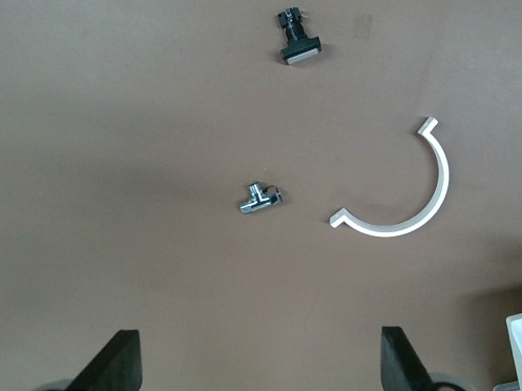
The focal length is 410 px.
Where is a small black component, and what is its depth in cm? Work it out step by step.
Location: (303, 47)
Opposite edges: (285, 10), (304, 58)
Size in pixels = sqrt((304 - 285)**2 + (58 - 10)**2) = 52 px
Physical size ~ 6.3 cm
Depth = focal length * physical size / size in pixels = 410 * 6.3 / 52 = 49.7 cm
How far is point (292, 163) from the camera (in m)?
0.558
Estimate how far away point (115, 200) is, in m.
0.586
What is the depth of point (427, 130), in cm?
51.9
